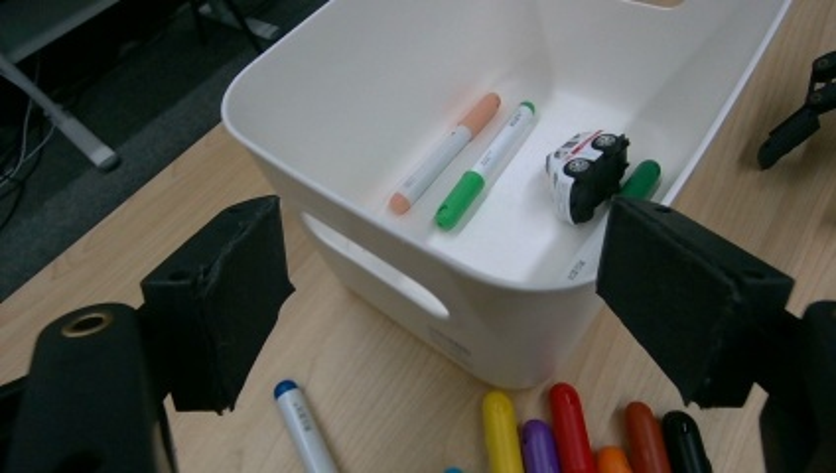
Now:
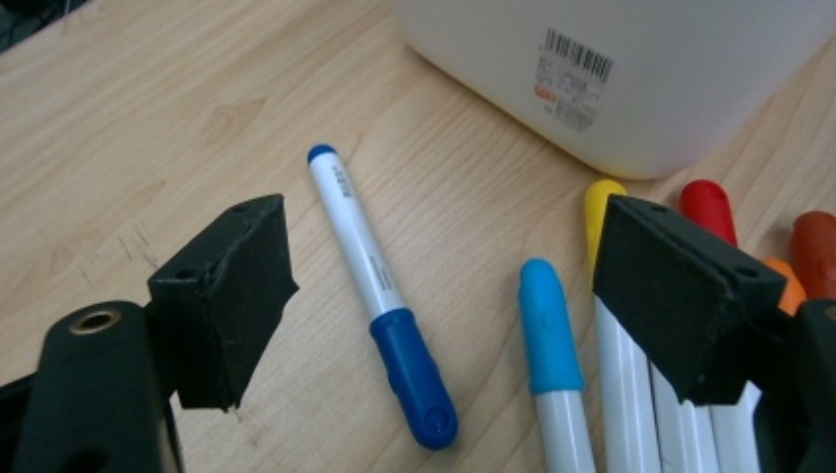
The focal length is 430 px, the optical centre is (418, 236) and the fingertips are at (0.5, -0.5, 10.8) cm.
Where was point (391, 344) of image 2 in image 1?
out of view
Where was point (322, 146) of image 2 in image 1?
[285, 383]
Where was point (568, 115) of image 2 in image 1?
[456, 347]
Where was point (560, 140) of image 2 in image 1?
[457, 360]
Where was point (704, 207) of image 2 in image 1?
[564, 408]
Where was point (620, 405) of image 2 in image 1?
out of view
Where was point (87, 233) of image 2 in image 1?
out of view
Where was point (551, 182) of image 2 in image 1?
[458, 389]
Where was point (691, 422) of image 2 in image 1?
out of view
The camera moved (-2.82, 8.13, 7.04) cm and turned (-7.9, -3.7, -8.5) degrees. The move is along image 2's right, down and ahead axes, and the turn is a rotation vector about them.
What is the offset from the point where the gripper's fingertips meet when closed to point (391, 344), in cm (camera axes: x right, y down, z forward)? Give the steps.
Same point in image 1: out of view, so can't triangulate
Depth ≈ 15.2 cm
Right of the camera = (x - centre x) × depth / focal length = (391 - 418) × 15.2 / 430 = -1.0 cm
Down from the camera = (y - centre y) × depth / focal length = (344 - 236) × 15.2 / 430 = 3.8 cm
Offset = (right, down, depth) - fingertips = (-1.0, 3.8, 15.2) - (0.5, -0.5, 10.8) = (-1.5, 4.3, 4.4) cm
Between the fingers? no
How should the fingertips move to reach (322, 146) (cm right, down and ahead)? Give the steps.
Same point in image 1: (285, 383)
Lens distortion: small
Without the rotation = (285, 383) rotated by (7.9, 3.7, 8.5) degrees = (304, 300)
Disparity in y = 300 - 146 = 154 px
Pixels from centre = 300 - 236 = 64 px
Depth = (focal length × move down - pixels from centre × move ahead) / disparity = (430 × 8.13 - 64 × 7.04) / 154 = (3495.9 - 450.56) / 154 = 3045.34 / 154 = 19.8 cm
Right of the camera = (x - centre x) × depth / focal length = (322 - 418) × 19.8 / 430 = -4.4 cm
Down from the camera = (y - centre y) × depth / focal length = (146 - 236) × 19.8 / 430 = -4.1 cm
Offset = (right, down, depth) - fingertips = (-4.4, -4.1, 19.8) - (0.5, -0.5, 10.8) = (-4.9, -3.6, 9.0) cm
Between the fingers? no
